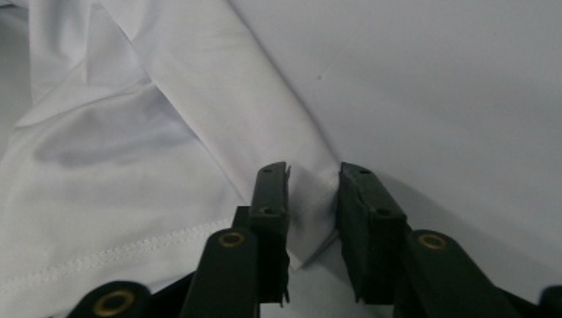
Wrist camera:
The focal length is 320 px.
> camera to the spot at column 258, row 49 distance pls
Roughly 13.8 cm.
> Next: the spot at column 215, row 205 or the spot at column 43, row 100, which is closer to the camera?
The spot at column 215, row 205.
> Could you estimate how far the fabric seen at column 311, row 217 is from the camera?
Roughly 9.0 cm.
